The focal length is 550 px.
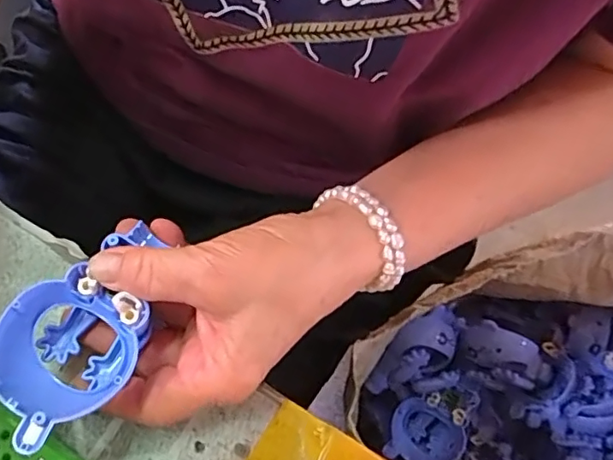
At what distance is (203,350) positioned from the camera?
23.4cm

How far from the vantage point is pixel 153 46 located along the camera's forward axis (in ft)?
0.95

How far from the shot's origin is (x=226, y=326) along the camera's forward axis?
0.762 ft

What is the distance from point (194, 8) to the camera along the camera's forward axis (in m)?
0.26

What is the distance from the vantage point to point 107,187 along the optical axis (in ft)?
1.24

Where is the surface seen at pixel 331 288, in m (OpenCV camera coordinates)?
(0.010, 0.025, 0.238)

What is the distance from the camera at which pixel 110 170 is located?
382 mm

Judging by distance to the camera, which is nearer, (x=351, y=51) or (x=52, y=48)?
(x=351, y=51)

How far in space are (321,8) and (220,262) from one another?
0.398 feet

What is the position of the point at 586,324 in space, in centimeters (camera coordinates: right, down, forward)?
(25.5, 8.7, 54.1)

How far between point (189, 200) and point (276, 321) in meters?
0.19

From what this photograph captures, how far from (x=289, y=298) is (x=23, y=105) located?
0.27m

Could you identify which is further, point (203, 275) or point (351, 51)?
point (351, 51)

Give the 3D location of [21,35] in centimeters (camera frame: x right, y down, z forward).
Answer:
(-22.1, -15.2, 40.0)

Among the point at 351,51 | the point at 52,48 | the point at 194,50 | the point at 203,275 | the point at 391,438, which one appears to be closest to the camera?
the point at 203,275

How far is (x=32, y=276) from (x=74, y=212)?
0.347 ft

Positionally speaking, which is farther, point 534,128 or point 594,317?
point 594,317

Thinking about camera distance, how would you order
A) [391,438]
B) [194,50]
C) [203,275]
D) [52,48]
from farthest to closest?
[391,438] > [52,48] > [194,50] > [203,275]

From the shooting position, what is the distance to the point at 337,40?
24.7 centimetres

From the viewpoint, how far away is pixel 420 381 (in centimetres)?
50.3

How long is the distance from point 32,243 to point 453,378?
369mm

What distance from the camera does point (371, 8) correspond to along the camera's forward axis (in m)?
0.23

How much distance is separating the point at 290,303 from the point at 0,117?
10.55 inches
